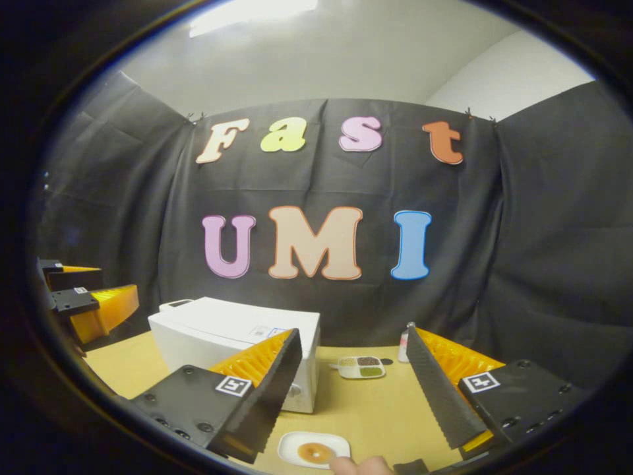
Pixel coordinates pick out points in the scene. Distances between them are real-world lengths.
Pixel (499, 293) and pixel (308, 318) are 80 cm apart.
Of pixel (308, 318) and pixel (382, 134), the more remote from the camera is pixel (382, 134).
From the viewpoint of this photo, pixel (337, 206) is 83 cm away.
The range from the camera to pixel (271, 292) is 85 cm.
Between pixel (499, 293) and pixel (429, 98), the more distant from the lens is pixel (429, 98).
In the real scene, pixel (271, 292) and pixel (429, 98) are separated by 236 cm, point to point.
